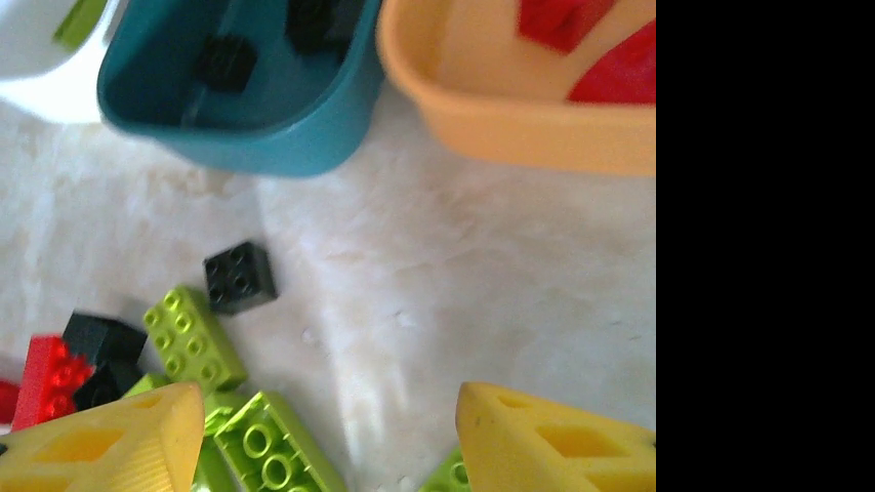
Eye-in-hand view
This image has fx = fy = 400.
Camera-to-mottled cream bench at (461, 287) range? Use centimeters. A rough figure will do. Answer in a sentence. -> The depth is 19cm.
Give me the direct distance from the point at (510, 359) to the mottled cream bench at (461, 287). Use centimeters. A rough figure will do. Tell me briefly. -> Close to 4cm.
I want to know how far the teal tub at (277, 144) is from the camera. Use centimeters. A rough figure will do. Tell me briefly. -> 18cm from the camera.
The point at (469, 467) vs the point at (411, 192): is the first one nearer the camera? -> Yes.
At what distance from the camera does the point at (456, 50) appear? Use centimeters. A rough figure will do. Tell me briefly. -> About 23cm.
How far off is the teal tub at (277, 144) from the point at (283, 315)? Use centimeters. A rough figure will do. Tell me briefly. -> About 9cm apart.
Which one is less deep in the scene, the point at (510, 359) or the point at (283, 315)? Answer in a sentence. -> The point at (510, 359) is the nearer one.
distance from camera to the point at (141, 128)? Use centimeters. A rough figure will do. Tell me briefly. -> Roughly 21cm from the viewpoint.
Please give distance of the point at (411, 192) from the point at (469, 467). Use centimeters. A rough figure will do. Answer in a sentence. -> That's roughly 15cm.
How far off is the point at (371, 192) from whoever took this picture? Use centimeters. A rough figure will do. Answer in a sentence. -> That's 23cm.
